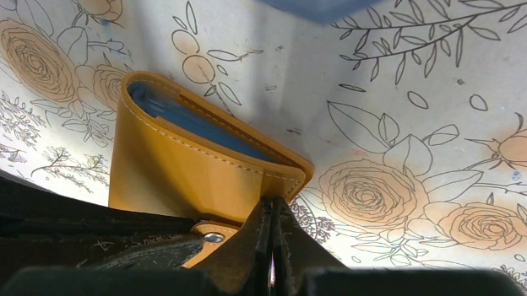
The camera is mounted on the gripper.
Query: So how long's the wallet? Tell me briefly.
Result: Tip to tip, the wallet measures about 2.9 inches.
